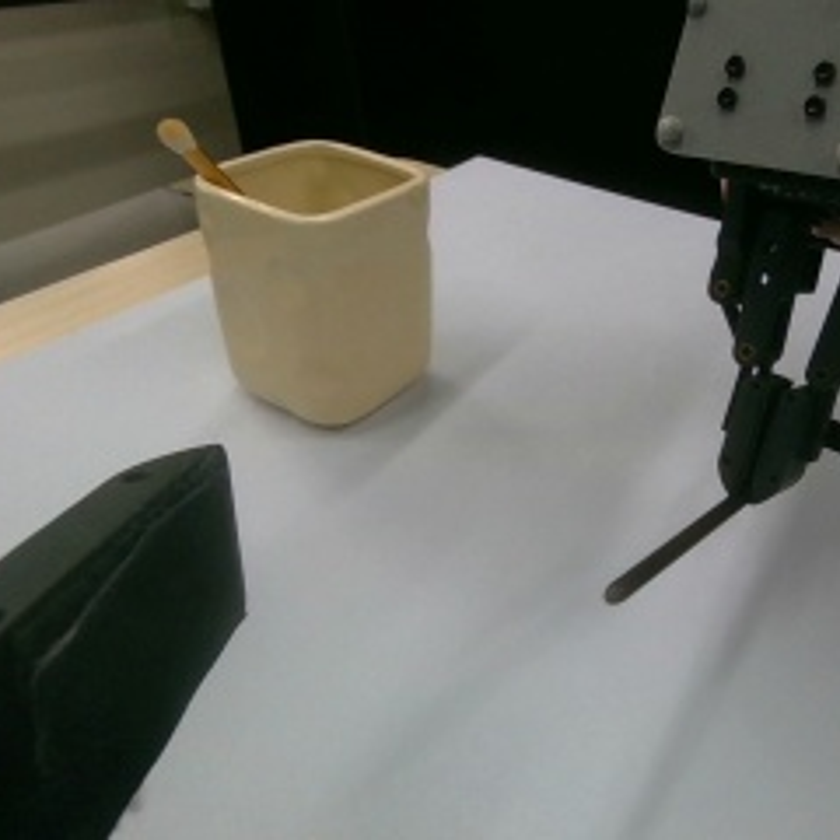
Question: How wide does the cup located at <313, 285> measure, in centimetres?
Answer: 9.7 centimetres

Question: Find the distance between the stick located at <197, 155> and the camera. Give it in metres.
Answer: 0.315 metres

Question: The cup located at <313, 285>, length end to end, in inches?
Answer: 5.4 inches

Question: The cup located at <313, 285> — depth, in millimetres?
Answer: 315 millimetres

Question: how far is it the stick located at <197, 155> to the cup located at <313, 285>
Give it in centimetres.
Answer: 7.3 centimetres

